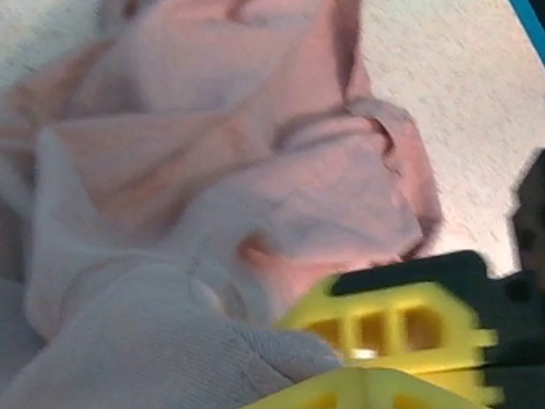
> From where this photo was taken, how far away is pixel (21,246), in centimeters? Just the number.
31.6
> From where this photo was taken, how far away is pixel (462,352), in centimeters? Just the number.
13.1
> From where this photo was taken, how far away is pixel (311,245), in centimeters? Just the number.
36.6
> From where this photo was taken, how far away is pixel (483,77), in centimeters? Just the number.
57.8
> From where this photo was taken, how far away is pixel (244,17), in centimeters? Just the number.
41.6
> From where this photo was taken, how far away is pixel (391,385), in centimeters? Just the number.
8.3
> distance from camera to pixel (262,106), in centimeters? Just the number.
39.2
